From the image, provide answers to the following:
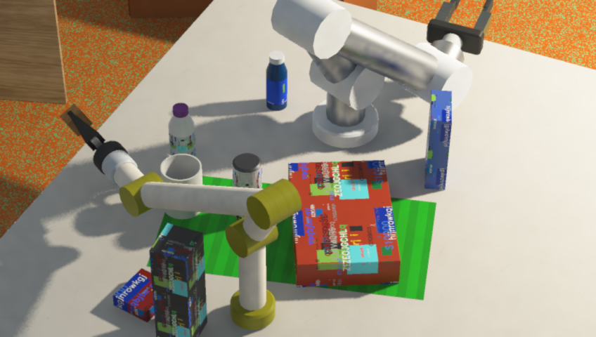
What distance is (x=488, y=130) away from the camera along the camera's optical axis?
114.58 inches

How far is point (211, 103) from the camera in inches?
116.86

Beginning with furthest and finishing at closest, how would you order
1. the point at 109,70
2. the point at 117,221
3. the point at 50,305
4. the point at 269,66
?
the point at 109,70, the point at 269,66, the point at 117,221, the point at 50,305

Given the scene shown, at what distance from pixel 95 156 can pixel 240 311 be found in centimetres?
41.5

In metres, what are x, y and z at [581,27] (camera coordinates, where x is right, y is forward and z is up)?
(0.825, 4.226, 0.410)

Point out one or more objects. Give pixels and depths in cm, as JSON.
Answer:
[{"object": "bottle", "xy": [181, 131], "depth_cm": 275.4}]

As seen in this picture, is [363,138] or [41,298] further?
[363,138]

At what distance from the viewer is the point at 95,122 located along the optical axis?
12.728ft

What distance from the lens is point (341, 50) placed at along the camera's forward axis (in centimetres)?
267.6

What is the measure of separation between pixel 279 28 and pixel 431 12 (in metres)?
1.692

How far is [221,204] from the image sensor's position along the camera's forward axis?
2368 millimetres

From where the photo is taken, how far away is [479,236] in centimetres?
267.9

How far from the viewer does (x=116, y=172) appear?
261.4cm

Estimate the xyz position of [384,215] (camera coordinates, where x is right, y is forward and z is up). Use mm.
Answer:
(156, 2636, -86)

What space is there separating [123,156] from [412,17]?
1805 mm

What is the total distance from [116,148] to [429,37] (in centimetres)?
71.4

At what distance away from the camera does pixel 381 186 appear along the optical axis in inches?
106.16

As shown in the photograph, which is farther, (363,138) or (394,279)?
(363,138)
